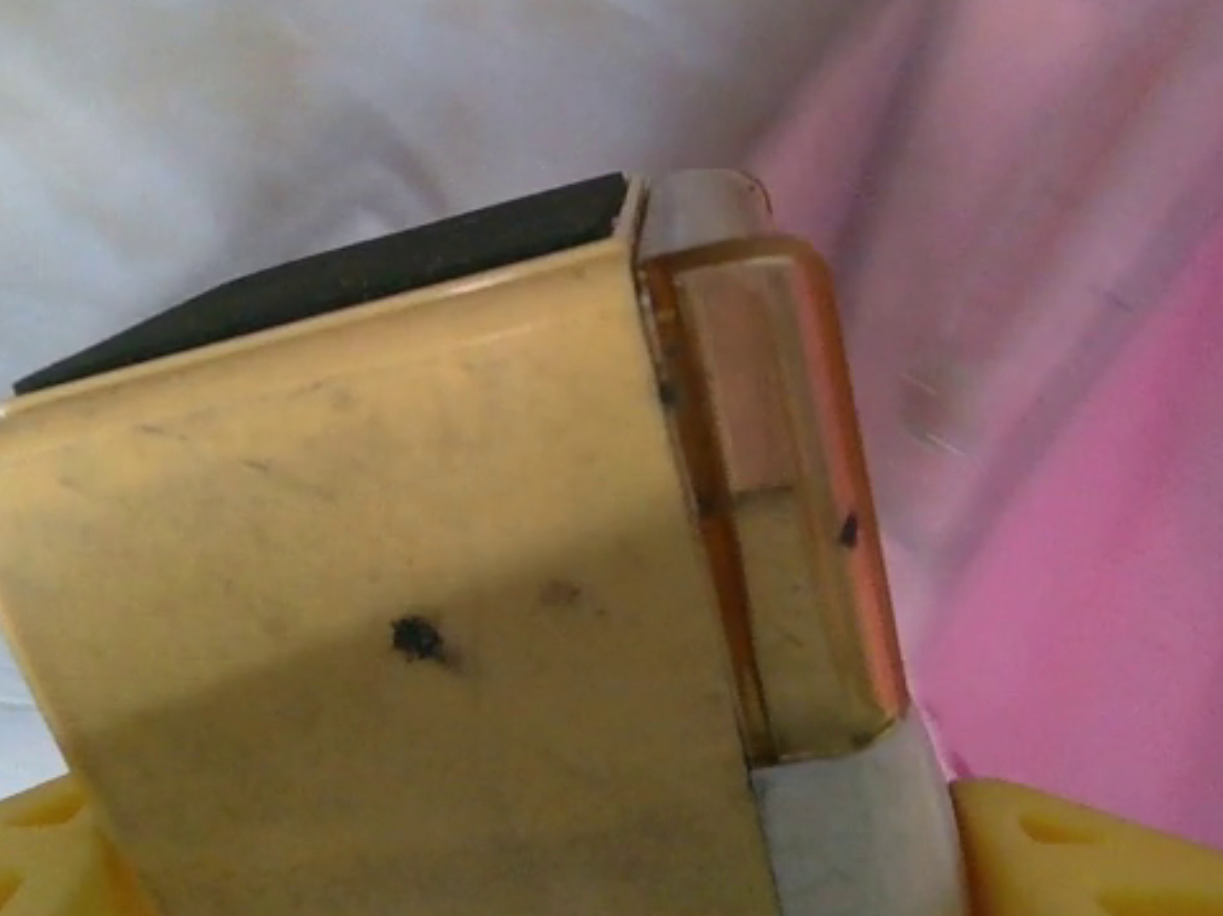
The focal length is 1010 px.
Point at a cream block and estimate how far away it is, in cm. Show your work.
Pixel: (415, 689)
Edge pixels: (83, 781), (885, 596)
Span in pixels = √((885 − 83)² + (781 − 596)²) = 823 px
Real span ≈ 5.6 cm
Depth = focal length × real span ÷ span in pixels = 1010 × 5.6 ÷ 823 = 6.9 cm
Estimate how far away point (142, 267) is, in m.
0.207
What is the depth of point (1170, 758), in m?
0.289
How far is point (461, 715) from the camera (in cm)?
6.5
